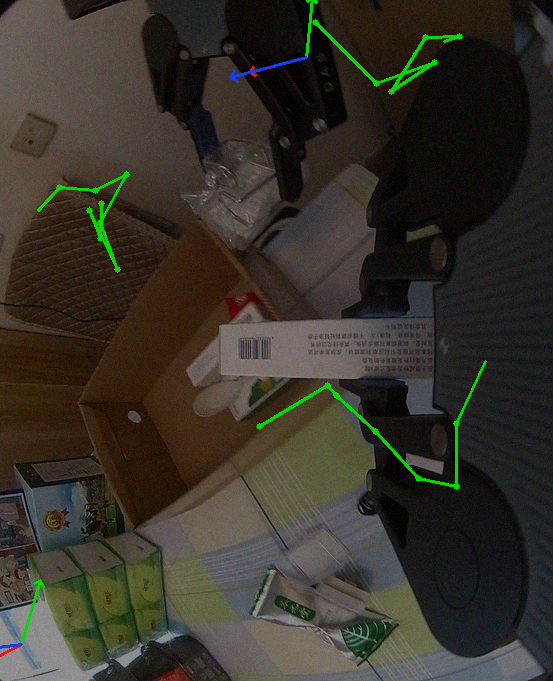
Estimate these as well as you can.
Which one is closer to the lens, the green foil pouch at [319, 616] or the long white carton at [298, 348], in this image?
the long white carton
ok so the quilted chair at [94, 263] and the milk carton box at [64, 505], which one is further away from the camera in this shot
the quilted chair
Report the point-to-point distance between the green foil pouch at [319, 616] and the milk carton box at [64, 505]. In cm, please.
46.3 cm
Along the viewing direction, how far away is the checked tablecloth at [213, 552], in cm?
42.4 cm
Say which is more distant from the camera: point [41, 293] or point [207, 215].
point [41, 293]
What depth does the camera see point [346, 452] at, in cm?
34.0 cm
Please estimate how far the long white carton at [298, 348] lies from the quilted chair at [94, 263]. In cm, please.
75.3 cm
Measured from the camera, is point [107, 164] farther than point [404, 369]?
yes
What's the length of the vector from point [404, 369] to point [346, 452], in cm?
24.4 cm
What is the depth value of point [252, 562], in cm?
38.7 cm
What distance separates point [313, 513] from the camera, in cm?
35.2 cm
